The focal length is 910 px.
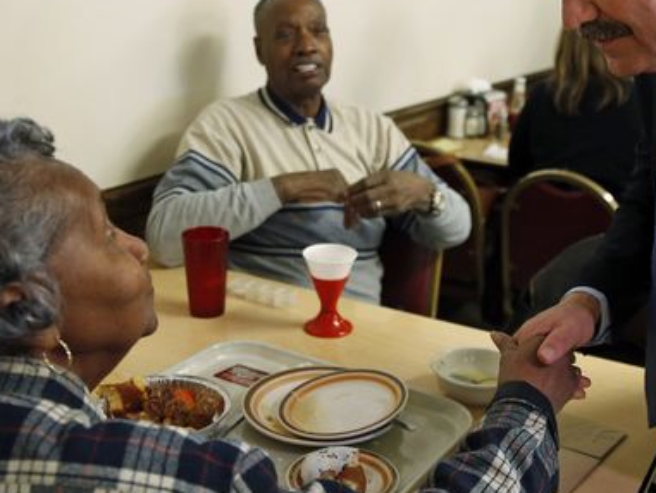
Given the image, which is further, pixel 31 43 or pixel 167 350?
pixel 31 43

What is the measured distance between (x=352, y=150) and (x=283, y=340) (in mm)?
856

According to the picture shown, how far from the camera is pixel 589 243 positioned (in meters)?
1.75

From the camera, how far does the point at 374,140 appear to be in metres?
2.43

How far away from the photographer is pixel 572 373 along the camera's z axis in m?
1.14

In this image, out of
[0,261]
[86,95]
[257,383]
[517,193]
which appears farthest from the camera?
[517,193]

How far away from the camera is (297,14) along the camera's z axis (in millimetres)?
2253

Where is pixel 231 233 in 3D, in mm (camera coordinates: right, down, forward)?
(-211, -29, 2035)

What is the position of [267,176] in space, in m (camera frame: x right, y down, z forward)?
(-0.14, -0.17, 2.23)

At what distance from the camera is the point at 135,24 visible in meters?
2.16

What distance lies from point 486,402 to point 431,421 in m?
0.10

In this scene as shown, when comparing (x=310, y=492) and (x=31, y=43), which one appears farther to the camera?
(x=31, y=43)

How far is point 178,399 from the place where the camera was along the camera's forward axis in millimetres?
1314

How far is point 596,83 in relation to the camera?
2.69 meters

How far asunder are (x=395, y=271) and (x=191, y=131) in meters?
0.62

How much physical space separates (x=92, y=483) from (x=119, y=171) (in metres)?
1.55

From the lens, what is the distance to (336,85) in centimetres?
294

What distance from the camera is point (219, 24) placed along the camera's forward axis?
2.42 metres

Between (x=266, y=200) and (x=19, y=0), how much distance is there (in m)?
0.64

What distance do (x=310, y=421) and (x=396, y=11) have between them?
2173mm

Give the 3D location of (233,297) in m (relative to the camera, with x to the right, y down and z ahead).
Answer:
(-0.18, 0.10, 1.82)

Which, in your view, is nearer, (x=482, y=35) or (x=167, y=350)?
(x=167, y=350)

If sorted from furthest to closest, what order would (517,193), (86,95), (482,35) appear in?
(482,35) > (517,193) > (86,95)
